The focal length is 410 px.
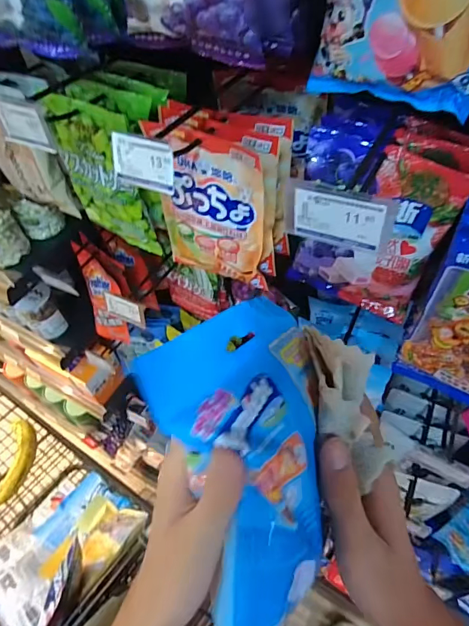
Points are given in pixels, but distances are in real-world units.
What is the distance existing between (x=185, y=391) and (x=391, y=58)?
0.305m

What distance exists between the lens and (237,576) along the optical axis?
0.709 feet

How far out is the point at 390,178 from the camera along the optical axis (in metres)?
0.398

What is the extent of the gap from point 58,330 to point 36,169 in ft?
1.544

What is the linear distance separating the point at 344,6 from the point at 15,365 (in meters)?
1.403

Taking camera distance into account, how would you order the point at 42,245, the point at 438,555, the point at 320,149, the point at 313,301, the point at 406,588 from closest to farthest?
the point at 406,588 < the point at 320,149 < the point at 313,301 < the point at 42,245 < the point at 438,555

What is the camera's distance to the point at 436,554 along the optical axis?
38.50 inches

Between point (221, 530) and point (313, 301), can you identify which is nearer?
point (221, 530)

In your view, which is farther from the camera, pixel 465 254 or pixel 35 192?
pixel 35 192

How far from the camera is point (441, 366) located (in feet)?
1.528

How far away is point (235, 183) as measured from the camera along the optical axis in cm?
42.6

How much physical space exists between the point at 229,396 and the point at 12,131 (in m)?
0.381

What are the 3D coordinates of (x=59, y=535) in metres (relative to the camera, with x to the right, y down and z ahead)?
(-0.341, 0.434, 0.792)

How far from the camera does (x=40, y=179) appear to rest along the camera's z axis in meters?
0.585

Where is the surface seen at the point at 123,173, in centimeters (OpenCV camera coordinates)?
(-10.1, -12.7, 37.1)

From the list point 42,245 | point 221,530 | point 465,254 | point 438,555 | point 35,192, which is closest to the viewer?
point 221,530

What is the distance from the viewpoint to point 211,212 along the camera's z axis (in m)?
0.466

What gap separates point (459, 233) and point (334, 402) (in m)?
0.211

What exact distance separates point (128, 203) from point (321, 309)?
0.359 m

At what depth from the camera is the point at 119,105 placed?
0.480m

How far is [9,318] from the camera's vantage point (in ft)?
3.143

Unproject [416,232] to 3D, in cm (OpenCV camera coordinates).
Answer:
(18.7, -8.3, 41.9)

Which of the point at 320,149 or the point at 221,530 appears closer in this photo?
the point at 221,530
